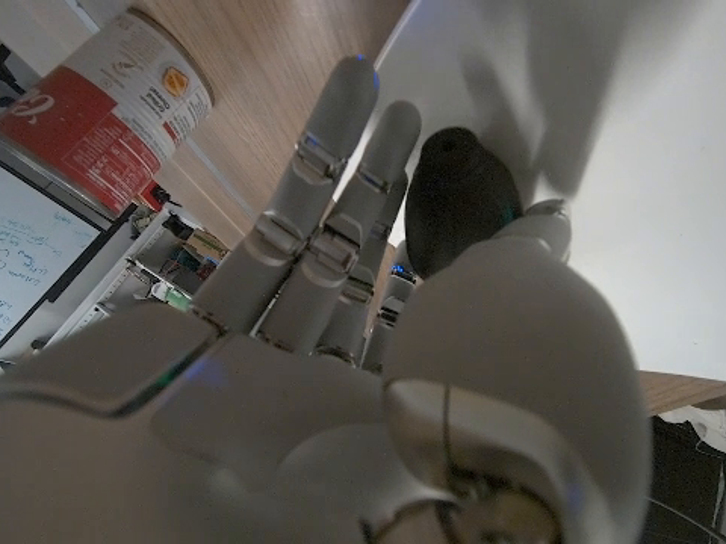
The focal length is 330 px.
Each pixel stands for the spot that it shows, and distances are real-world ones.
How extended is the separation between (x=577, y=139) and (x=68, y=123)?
244 mm

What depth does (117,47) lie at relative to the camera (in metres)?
0.205

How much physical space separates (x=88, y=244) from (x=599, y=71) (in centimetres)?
229.0

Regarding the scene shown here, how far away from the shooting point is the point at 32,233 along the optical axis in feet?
5.460

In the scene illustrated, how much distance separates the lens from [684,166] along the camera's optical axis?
9.7 cm

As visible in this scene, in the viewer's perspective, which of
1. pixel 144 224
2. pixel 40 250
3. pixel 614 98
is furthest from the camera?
pixel 144 224

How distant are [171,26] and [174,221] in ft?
6.967

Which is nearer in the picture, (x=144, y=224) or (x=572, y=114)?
(x=572, y=114)

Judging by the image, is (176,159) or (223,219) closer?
(176,159)

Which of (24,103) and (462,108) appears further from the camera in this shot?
(24,103)

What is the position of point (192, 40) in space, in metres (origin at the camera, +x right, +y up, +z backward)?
(-0.097, 0.123, -0.205)

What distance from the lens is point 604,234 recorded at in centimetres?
13.3

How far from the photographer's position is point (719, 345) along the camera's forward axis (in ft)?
0.461

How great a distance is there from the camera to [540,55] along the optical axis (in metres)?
0.096

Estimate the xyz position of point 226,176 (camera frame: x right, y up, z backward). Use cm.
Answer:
(-14.2, 9.3, -37.0)

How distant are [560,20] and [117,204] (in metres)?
0.242

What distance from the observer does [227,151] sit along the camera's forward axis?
1.024 feet

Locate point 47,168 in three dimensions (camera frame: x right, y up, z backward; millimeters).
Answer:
(-161, 49, -189)

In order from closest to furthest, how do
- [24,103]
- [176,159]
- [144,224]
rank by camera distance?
1. [24,103]
2. [176,159]
3. [144,224]

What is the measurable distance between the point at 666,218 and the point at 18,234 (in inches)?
87.72

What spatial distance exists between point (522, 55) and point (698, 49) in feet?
0.137

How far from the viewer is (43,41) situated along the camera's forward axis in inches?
13.59

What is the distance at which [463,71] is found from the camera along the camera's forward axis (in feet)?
0.371
